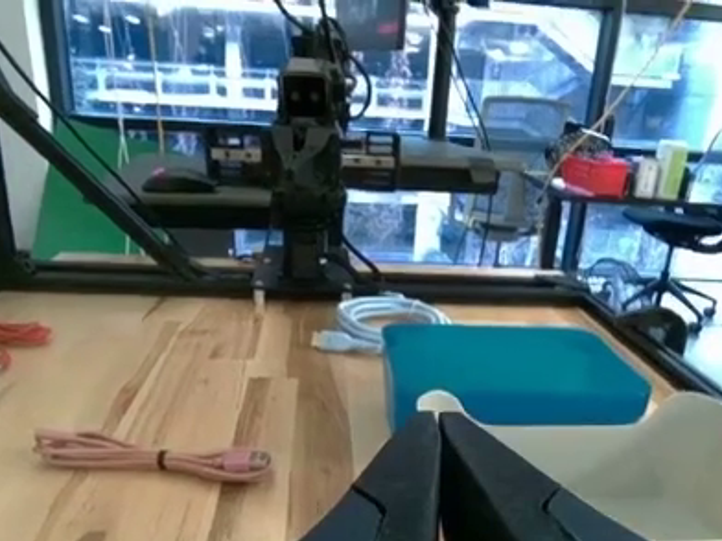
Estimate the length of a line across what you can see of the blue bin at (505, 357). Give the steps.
True size ≈ 18.9 cm
Edges: (386, 377), (635, 371)
Size in the image = √((635 - 386)² + (377 - 371)²) = 249 px
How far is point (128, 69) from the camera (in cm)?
328.0
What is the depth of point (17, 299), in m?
0.68
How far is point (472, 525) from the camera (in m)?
0.08
